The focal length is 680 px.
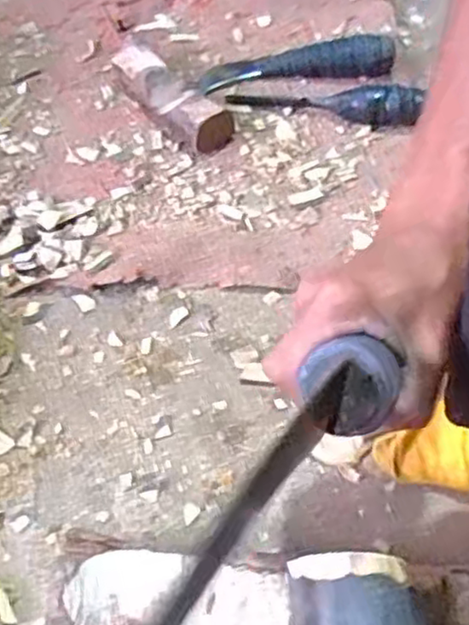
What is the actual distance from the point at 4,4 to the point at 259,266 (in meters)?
0.52

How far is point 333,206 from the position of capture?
618 mm

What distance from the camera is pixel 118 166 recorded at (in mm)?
641

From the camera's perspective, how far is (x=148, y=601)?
391 mm

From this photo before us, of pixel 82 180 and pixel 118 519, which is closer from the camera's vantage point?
pixel 118 519

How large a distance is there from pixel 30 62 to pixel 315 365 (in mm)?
603

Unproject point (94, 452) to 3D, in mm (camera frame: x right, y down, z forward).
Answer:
(-104, 103, 498)

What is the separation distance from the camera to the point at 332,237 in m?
0.60

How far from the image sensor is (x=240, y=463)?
0.50 meters

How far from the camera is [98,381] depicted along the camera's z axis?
52.9 cm

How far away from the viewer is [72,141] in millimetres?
665

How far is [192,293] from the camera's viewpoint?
570 millimetres

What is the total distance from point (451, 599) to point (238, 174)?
1.276 ft

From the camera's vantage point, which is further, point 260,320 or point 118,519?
point 260,320

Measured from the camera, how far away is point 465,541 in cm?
47.3

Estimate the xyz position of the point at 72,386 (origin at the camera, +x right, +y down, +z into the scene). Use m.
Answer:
(-0.128, 0.058, 0.527)

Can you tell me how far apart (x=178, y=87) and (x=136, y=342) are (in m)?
0.28

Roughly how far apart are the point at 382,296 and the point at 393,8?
574mm

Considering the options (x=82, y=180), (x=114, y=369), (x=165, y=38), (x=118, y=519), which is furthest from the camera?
(x=165, y=38)

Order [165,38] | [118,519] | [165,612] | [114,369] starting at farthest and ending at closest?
[165,38] > [114,369] > [118,519] > [165,612]

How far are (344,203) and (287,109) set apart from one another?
0.13 meters

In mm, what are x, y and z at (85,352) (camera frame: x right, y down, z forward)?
(-121, 33, 543)

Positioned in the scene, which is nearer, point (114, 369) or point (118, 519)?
point (118, 519)
